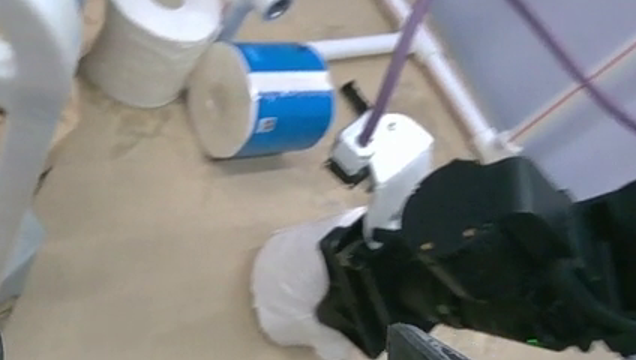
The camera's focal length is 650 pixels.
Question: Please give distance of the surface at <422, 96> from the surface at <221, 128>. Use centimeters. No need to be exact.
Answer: They're about 37 centimeters apart.

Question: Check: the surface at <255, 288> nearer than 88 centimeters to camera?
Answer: Yep

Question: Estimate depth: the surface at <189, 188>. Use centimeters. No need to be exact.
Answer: It's about 62 centimeters away.

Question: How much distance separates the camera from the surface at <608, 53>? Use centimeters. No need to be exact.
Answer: 91 centimeters, roughly.

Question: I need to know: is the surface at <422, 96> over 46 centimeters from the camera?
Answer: Yep

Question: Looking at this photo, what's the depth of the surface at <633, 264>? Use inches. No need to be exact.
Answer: It's about 13 inches away.

